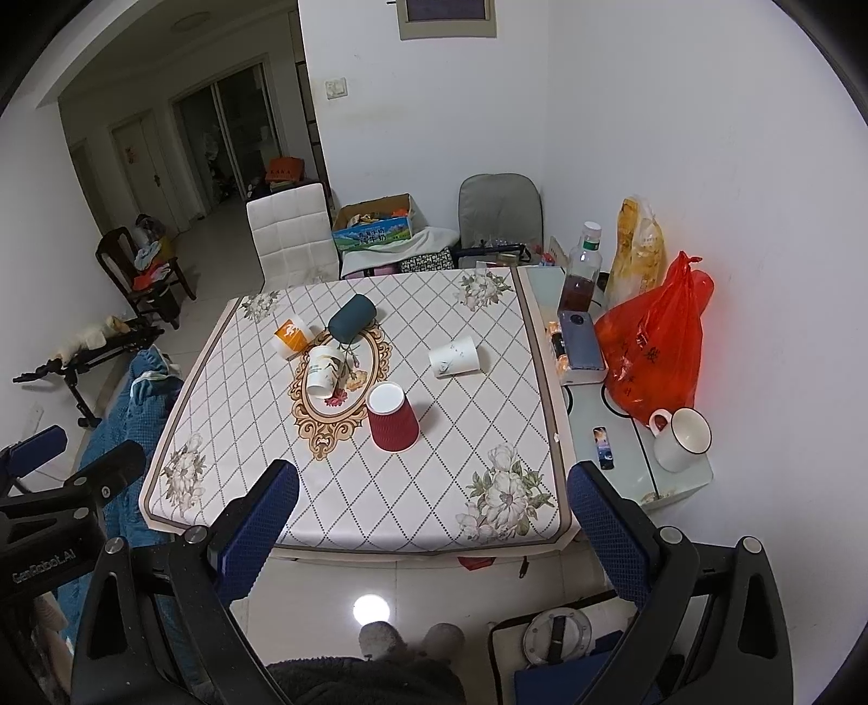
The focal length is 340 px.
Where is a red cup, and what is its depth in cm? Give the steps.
Location: (393, 415)
Edges: (369, 424), (413, 409)
Size in the image = sqrt((413 - 369)**2 + (424 - 409)**2) = 46 px
True size ~ 7.2 cm
Distance = focal length * true size / size in the image = 340 * 7.2 / 46 = 53.2 cm
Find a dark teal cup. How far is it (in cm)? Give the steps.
Location: (352, 316)
Edges: (333, 338), (372, 302)
Size in the image = sqrt((372 - 333)**2 + (338 - 302)**2) = 53 px
True size ~ 12.4 cm
Distance = focal length * true size / size in the image = 340 * 12.4 / 53 = 79.5 cm
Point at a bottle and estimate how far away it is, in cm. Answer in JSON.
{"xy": [582, 271], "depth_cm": 59.8}
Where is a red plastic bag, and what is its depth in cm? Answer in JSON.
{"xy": [652, 348], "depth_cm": 48.1}
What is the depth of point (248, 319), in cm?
83.9
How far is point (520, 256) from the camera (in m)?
1.33
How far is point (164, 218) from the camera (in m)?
3.05
